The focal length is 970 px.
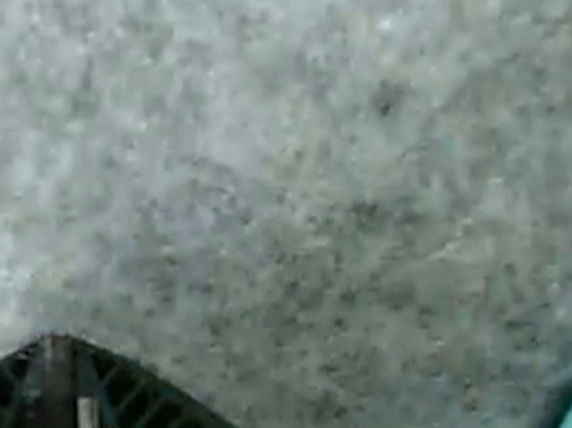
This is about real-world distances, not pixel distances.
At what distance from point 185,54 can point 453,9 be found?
29mm

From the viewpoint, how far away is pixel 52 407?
0.111 metres

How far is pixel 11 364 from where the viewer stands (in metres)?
0.111

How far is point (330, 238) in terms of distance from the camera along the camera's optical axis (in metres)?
0.116

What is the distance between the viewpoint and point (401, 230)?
0.385 ft

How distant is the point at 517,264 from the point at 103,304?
0.160 ft

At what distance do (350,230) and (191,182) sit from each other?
0.064 ft

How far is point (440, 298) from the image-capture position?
0.122 meters

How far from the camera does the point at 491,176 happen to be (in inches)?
4.59

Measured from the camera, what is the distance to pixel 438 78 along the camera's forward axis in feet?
0.365

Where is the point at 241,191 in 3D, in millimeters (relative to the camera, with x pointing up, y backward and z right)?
(3, -112, -5)

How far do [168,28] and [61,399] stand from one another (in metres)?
0.045

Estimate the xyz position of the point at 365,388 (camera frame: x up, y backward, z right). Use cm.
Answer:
(-2.2, -12.4, 1.0)

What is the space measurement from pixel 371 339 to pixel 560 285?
23mm

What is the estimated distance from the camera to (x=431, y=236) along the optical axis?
0.118 meters

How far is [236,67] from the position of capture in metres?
0.107

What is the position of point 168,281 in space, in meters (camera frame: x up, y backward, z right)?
(-0.008, -0.115, -0.014)
